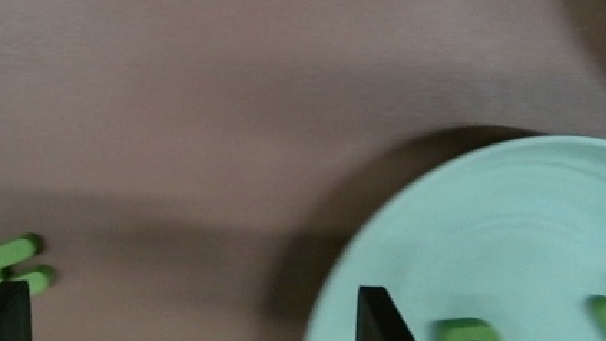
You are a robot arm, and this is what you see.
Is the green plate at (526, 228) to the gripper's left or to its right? right
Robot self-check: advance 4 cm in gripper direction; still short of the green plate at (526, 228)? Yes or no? yes
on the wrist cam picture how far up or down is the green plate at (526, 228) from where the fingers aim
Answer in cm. 0.2 cm up
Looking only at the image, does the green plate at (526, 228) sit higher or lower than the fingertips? higher
